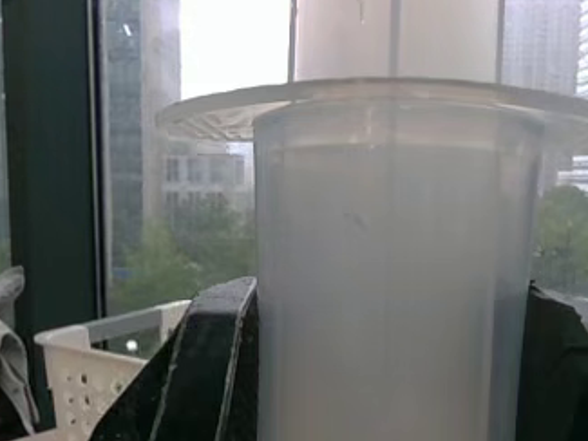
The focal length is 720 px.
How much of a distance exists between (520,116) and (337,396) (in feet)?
0.123

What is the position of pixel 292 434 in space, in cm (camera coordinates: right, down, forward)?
(0.0, 2.6, 8.4)

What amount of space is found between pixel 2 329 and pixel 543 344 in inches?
35.01

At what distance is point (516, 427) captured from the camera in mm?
82

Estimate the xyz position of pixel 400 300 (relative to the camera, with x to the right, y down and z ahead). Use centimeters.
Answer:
(1.2, 0.9, 7.8)

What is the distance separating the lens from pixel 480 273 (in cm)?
7.7

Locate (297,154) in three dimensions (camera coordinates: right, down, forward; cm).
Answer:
(0.1, -0.7, 8.2)

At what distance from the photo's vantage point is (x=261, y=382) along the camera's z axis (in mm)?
87

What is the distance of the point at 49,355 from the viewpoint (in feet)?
1.354

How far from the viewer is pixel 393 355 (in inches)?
3.09

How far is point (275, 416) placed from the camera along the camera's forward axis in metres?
0.085

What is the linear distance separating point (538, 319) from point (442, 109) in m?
0.027

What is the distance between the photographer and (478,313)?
3.03 inches

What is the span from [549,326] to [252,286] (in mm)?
37

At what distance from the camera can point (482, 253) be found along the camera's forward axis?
0.253 ft

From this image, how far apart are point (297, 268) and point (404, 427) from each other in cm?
2.2

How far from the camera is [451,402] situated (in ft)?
0.256
